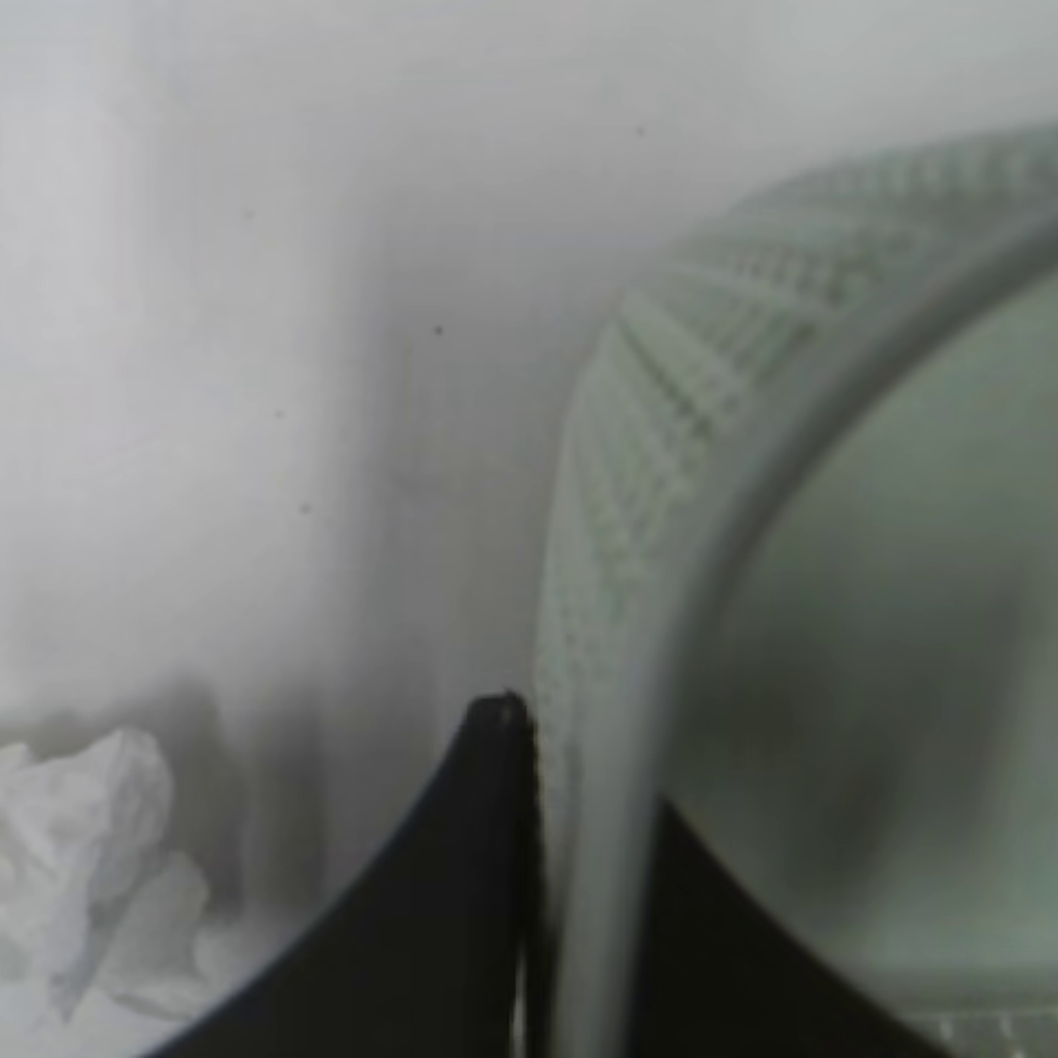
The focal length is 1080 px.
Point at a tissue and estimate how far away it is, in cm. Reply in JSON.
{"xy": [14, 880], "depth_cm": 14.2}
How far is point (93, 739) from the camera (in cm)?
15.7
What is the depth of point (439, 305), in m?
0.149
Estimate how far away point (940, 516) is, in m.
0.157
